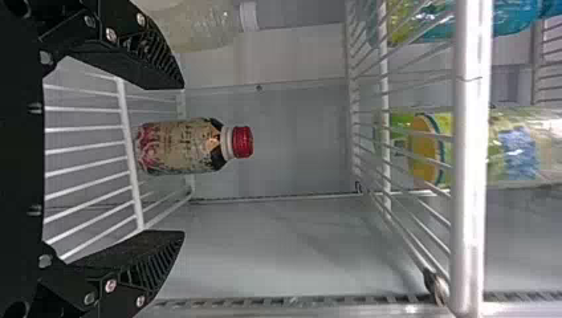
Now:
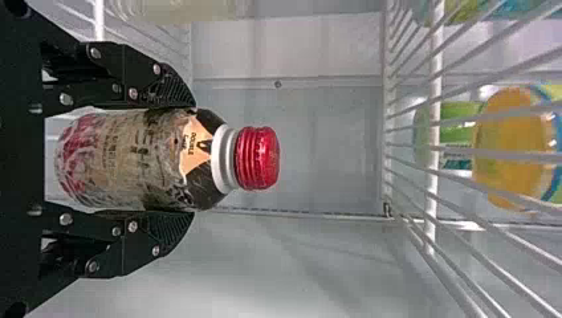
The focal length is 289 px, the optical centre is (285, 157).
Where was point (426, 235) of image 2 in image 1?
[384, 205]
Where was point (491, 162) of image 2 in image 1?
[414, 160]
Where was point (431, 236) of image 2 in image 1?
[388, 206]
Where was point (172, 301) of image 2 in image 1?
[214, 269]
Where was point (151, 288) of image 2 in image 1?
[195, 263]
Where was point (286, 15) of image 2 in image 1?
[263, 27]
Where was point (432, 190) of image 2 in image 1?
[387, 175]
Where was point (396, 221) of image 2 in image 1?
[365, 196]
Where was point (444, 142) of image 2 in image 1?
[394, 138]
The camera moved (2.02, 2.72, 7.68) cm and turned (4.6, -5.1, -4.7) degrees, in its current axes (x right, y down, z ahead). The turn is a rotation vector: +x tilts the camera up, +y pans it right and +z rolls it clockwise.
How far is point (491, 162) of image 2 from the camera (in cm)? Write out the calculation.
Same point in image 1: (414, 160)
Lens distortion: small
With the camera's turn undone = (414, 160) rotated by (-4.6, 5.1, 4.7) degrees = (445, 196)
Disparity in x = 445 - 491 = -46 px
Pixels from centre = 445 - 285 = 160 px
Depth = (focal length * move right - pixels from centre * move ahead) / disparity = (289 * 2.02 - 160 * 7.68) / (-46) = (583.78 - 1228.8) / (-46) = -645.02 / (-46) = 14.0 cm
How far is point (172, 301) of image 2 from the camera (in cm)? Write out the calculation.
Same point in image 1: (214, 269)
Lens distortion: small
With the camera's turn undone = (214, 269) rotated by (-4.6, 5.1, 4.7) degrees = (229, 289)
Disparity in x = 229 - 172 = 57 px
Pixels from centre = 229 - 285 = -56 px
Depth = (focal length * move right - pixels from centre * move ahead) / disparity = (289 * 2.02 - (-56) * 7.68) / 57 = (583.78 - (-430.08)) / 57 = 1013.86 / 57 = 17.8 cm
